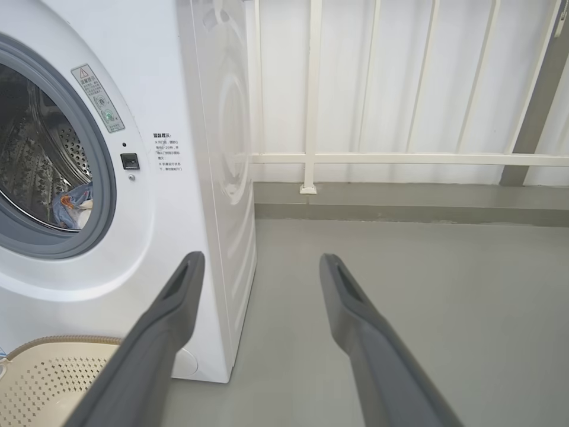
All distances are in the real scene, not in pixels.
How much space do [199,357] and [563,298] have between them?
0.900m

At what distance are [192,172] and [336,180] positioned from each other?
1.083 m

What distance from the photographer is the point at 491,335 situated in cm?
67.9

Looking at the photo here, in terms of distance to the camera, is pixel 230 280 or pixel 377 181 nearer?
pixel 230 280

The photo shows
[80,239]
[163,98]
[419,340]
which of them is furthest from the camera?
[419,340]

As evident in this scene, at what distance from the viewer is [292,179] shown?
1.311 metres

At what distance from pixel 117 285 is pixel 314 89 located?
925 mm

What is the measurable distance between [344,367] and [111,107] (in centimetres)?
60.7

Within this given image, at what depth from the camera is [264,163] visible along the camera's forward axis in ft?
4.210

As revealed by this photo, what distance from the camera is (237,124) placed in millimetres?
534

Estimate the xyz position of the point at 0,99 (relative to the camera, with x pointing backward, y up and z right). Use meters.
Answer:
(-0.472, 0.213, -0.526)

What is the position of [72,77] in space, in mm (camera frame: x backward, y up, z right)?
(-308, 159, -246)

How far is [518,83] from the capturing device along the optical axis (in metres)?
1.119

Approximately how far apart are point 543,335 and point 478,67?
0.868 meters

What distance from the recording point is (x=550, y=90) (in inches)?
44.16

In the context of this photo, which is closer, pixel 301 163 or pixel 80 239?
pixel 80 239

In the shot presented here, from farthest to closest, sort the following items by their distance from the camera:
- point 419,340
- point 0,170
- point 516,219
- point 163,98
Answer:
1. point 516,219
2. point 419,340
3. point 0,170
4. point 163,98

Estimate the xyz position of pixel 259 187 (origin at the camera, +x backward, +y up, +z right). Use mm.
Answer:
(-1283, 115, -112)

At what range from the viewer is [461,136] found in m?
1.142

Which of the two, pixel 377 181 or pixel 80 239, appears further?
pixel 377 181

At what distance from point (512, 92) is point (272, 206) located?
97.8 centimetres

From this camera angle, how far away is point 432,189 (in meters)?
1.320

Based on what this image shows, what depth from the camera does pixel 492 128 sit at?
1.190 metres
